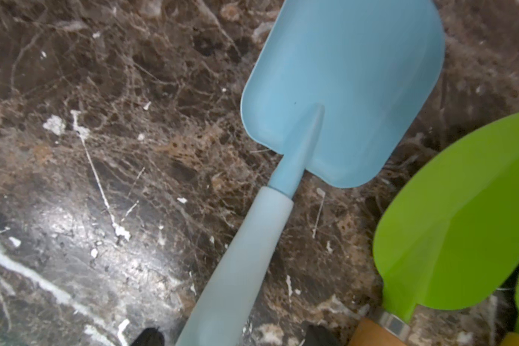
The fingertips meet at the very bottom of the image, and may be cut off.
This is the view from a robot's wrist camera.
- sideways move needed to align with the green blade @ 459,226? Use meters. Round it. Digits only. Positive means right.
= 0.11
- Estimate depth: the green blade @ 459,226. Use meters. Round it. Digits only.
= 0.13
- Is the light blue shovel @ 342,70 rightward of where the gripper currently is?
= Yep.
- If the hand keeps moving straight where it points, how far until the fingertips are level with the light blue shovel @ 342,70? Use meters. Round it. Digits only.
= 0.06
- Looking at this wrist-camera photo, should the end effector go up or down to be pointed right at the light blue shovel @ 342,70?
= up
